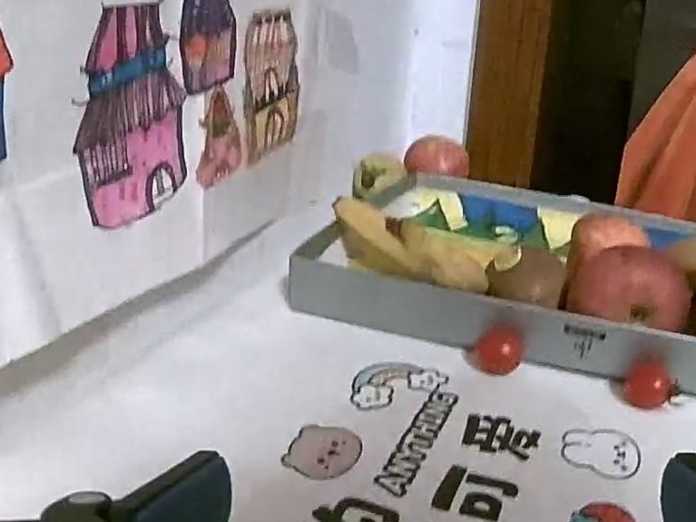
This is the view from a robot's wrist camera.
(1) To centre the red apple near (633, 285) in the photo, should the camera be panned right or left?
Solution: Right
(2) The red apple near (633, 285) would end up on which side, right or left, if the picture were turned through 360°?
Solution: Right
